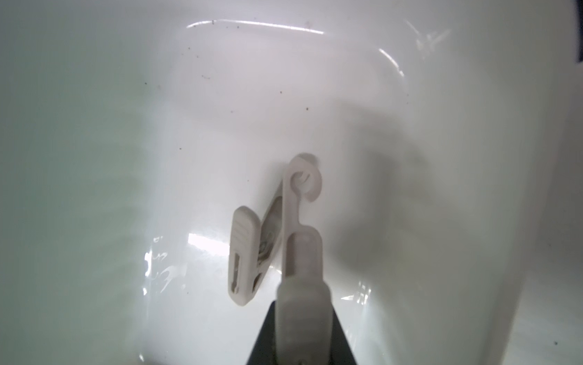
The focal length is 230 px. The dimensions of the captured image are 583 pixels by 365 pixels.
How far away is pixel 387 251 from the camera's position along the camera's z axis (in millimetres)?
122

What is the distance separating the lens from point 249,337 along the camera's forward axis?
0.451 ft

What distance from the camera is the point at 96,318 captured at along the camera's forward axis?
12.0 centimetres

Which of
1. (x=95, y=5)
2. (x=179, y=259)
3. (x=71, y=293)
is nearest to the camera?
(x=95, y=5)

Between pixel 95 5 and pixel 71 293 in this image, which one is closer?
pixel 95 5

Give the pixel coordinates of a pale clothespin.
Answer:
(303, 262)

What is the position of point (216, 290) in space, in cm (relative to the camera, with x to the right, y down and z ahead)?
(-4.2, 5.7, 13.5)

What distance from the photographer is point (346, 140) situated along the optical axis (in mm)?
118

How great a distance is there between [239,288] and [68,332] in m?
0.07

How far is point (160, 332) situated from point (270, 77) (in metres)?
0.15

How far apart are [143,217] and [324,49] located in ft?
0.41

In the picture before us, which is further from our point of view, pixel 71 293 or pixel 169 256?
pixel 169 256

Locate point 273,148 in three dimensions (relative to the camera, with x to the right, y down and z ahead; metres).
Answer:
(-0.009, -0.017, 0.123)

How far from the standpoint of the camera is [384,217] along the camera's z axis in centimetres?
12.0

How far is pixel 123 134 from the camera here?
116 millimetres

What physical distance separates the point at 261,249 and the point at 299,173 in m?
0.04

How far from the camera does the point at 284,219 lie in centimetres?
10.4

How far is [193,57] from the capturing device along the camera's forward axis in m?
0.12
